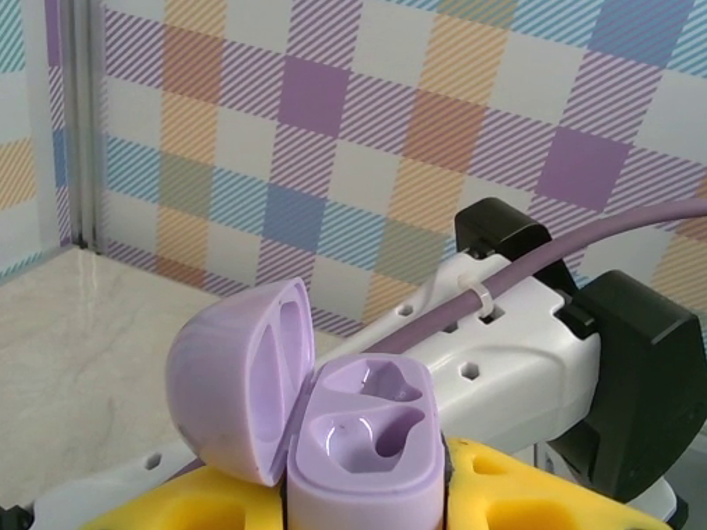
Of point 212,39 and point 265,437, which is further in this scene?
point 212,39

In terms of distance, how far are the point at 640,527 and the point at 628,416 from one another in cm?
13.2

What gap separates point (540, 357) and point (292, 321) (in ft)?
0.34

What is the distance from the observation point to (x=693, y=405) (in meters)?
0.20

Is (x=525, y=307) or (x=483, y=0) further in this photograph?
(x=483, y=0)

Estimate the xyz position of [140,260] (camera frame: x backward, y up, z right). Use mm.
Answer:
(-907, 8, -351)

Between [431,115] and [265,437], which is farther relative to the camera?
[431,115]

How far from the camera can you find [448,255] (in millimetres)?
754

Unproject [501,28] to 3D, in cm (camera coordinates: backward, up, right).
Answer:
(-62.3, 27.1, 17.0)

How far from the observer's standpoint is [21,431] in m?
0.53

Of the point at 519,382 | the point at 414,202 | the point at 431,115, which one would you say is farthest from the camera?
the point at 414,202

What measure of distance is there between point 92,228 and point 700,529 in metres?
0.92

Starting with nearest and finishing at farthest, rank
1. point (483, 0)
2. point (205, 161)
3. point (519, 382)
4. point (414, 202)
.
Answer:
point (519, 382) → point (483, 0) → point (414, 202) → point (205, 161)

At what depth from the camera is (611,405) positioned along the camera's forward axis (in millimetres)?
182

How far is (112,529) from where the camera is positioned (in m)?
0.06

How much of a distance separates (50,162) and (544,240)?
2.599ft

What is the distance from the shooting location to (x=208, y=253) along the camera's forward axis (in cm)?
86.4

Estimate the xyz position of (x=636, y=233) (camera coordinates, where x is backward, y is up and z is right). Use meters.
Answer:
(-0.670, 0.039, 0.352)

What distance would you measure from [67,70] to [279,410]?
0.84 meters

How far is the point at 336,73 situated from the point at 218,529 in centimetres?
68.5

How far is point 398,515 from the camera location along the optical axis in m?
0.06

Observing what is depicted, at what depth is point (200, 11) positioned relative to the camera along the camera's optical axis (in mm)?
713

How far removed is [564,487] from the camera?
7.0 centimetres
